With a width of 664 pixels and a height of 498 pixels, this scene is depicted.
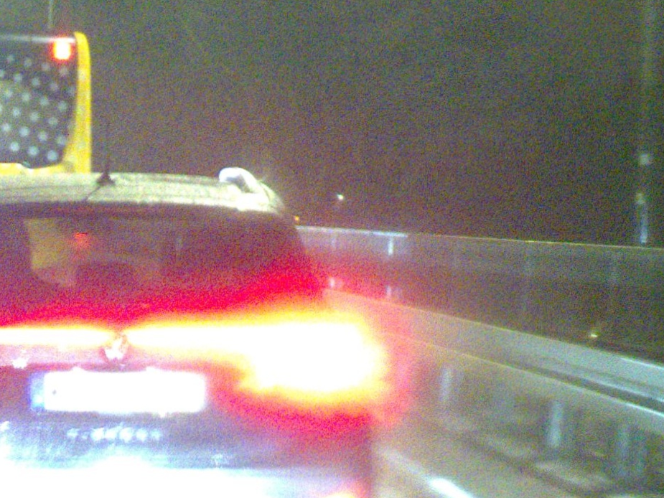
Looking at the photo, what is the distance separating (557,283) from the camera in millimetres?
23748

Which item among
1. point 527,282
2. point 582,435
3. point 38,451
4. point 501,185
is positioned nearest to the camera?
point 38,451

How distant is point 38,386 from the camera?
6966 mm

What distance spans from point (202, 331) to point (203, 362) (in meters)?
0.14

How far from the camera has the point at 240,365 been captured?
7053 millimetres

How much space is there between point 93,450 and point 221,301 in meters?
0.56

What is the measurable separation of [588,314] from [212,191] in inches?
604

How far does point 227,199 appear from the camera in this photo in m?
7.37

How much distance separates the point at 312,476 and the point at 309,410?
245 millimetres

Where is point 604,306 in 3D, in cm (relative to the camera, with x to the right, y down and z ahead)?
(243, 50, 2209)

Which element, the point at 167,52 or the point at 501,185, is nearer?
the point at 167,52

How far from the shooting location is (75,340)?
704 cm

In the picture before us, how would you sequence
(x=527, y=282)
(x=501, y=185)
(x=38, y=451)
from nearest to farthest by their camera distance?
(x=38, y=451) < (x=527, y=282) < (x=501, y=185)

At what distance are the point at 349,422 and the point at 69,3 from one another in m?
1.46

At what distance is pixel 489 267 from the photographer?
25.9 m

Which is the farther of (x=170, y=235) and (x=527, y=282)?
(x=527, y=282)

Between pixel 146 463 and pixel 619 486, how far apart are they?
17.9ft

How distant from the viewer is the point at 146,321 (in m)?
7.02

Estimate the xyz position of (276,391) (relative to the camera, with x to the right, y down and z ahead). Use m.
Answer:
(-0.16, 0.41, 7.09)

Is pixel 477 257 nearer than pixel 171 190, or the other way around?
pixel 171 190

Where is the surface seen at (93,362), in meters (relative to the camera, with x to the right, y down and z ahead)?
(-0.68, 0.32, 7.02)

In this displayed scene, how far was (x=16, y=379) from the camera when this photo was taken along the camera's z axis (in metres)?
6.98

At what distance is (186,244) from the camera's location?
7.15 meters
